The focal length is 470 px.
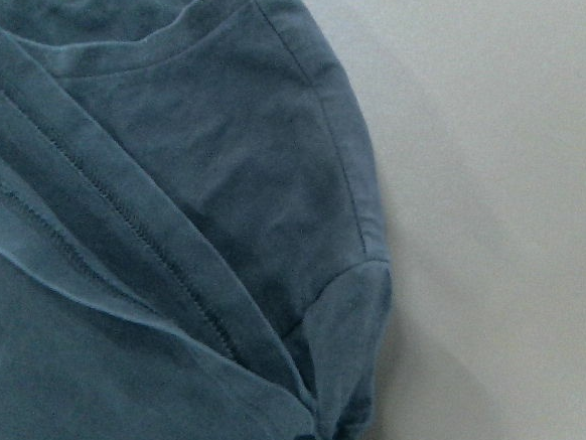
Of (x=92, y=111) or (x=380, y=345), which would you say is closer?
(x=380, y=345)

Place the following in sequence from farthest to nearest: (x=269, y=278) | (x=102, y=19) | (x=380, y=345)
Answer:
(x=102, y=19), (x=269, y=278), (x=380, y=345)

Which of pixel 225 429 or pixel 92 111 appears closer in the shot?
pixel 225 429

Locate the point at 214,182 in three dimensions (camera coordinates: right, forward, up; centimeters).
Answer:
(-3.3, 19.7, 1.6)

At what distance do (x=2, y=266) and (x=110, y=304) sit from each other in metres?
0.053

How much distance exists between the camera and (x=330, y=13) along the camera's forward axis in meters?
0.205

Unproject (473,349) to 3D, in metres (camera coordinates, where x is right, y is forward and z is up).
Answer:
(0.069, 0.180, -0.050)

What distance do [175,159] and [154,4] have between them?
73mm

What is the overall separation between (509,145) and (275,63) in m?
0.103

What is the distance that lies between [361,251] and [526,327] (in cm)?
6.9

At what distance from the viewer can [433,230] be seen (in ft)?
0.616

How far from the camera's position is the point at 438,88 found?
0.196 meters

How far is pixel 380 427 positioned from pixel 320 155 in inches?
4.29

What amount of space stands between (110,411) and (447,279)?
0.464 feet

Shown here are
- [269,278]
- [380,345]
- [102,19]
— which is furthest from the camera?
[102,19]

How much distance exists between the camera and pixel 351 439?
165 millimetres

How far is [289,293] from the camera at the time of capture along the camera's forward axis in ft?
0.612

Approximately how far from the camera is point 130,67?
20.7 cm

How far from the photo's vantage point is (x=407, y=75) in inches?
7.80

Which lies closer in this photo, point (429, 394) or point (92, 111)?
point (429, 394)

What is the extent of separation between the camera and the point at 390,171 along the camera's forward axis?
0.193 meters

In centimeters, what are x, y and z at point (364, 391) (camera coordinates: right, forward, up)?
(2.5, 16.2, -5.9)

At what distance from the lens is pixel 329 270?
0.595 ft
